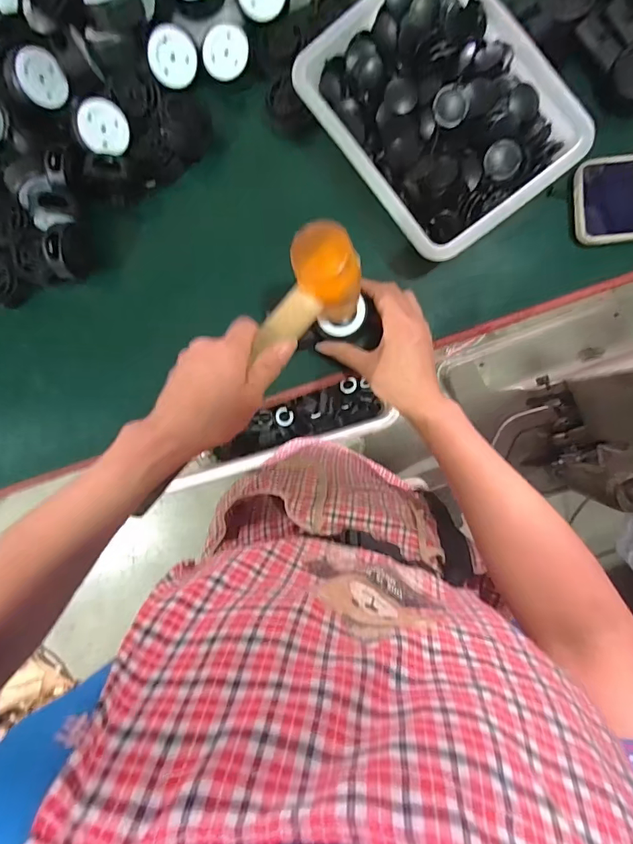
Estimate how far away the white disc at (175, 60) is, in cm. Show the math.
Edges: (171, 23), (171, 90)
True span: about 6.9 cm
Apparent span = 90 - 23 = 67 px
Focal length: about 440 px
Distance = focal length * true span / apparent span = 440 * 6.9 / 67 = 45.3 cm
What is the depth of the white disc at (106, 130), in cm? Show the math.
Edges: (102, 97), (102, 155)
True span: about 5.9 cm
Apparent span = 155 - 97 = 58 px
Distance = focal length * true span / apparent span = 440 * 5.9 / 58 = 44.8 cm
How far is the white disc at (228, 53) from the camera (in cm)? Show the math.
Edges: (225, 23), (225, 83)
True span: about 6.1 cm
Apparent span = 83 - 23 = 60 px
Distance = focal length * true span / apparent span = 440 * 6.1 / 60 = 44.7 cm
